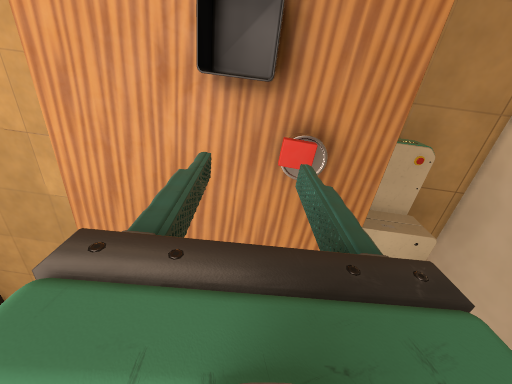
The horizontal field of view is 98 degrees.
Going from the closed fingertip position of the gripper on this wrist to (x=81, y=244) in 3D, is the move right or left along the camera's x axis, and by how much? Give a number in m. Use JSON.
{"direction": "left", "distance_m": 0.053}

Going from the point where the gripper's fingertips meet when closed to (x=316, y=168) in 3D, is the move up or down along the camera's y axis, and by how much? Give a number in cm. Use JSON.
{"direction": "up", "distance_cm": 2.5}

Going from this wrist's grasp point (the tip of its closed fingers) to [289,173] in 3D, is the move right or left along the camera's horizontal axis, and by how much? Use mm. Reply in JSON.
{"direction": "right", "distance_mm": 66}

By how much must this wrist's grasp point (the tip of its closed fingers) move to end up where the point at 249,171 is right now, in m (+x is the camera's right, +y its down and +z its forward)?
(-0.013, -0.026, 0.288)

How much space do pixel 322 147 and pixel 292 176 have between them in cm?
7.7

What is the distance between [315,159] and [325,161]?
1.9cm

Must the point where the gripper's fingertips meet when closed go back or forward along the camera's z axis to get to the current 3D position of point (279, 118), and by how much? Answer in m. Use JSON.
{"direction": "forward", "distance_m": 0.233}

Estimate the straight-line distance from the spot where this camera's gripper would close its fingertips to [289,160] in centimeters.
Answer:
20.5

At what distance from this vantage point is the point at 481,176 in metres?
1.269

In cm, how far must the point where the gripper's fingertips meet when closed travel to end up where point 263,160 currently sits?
27.9

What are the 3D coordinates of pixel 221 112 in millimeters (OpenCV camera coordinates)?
(-69, -159, 444)

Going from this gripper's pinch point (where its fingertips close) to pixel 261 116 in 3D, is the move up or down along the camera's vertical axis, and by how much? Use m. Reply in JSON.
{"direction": "up", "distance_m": 0.130}

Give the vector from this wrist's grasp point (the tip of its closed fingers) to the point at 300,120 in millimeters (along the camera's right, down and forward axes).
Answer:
(89, -121, 232)

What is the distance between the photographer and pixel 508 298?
3.462 ft

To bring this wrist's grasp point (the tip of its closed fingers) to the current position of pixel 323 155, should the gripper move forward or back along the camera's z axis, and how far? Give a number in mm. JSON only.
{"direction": "forward", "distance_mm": 204}

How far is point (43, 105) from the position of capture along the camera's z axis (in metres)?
0.466

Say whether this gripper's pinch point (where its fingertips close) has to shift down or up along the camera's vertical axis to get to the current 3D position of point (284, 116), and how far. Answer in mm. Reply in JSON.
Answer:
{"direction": "up", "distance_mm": 129}

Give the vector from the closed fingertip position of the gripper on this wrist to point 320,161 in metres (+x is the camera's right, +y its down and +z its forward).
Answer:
(0.122, -0.037, 0.209)

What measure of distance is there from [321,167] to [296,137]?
76mm

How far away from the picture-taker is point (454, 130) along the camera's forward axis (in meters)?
1.208
